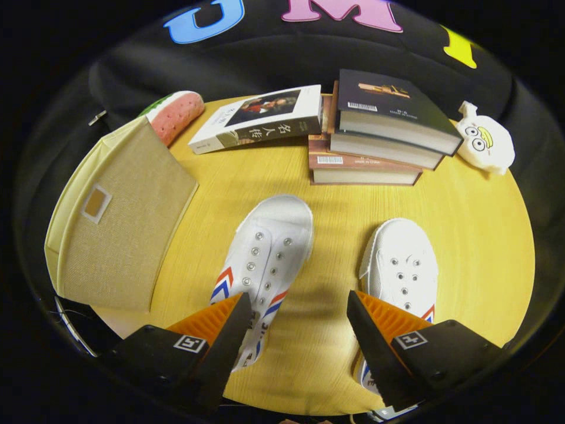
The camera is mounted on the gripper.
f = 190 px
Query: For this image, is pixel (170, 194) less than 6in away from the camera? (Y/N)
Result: N
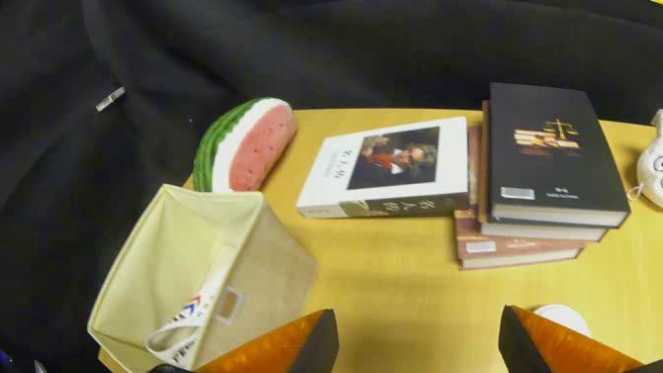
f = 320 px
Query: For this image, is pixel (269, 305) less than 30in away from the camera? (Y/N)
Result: Y
